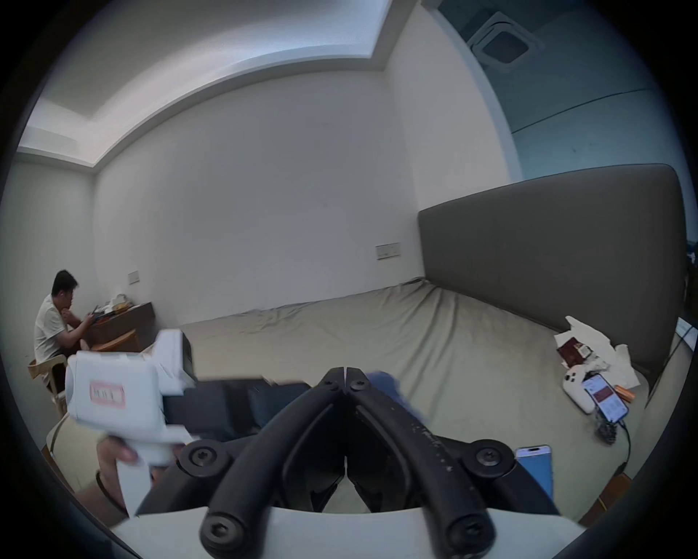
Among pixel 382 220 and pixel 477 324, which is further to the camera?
pixel 382 220

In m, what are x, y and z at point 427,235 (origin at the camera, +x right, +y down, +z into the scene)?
(0.515, -0.292, 1.282)

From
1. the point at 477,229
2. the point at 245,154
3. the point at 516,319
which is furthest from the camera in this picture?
the point at 245,154

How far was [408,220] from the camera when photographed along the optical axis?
1.40 meters

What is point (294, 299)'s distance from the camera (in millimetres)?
1381

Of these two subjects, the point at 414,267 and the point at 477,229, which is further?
the point at 414,267

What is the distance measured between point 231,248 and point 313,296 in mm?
670

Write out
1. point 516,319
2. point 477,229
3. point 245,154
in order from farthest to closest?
point 245,154, point 477,229, point 516,319

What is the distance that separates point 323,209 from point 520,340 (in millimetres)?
1272

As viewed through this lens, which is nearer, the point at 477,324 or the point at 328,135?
the point at 477,324

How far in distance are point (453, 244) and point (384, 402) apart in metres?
1.11

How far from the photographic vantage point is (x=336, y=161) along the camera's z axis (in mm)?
1267

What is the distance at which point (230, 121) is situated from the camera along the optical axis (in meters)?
1.08

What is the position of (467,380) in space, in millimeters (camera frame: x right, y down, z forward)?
(296, 252, 425)

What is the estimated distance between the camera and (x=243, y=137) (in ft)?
3.71

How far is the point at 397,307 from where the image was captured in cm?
101.7

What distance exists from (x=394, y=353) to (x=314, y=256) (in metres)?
0.91

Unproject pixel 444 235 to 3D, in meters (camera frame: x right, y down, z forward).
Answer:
(0.541, -0.255, 1.083)

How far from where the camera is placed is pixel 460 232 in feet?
3.04

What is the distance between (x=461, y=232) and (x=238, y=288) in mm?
1419

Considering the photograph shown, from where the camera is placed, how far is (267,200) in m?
1.25

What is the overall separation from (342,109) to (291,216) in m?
0.92

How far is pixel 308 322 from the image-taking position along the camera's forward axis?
1.03m
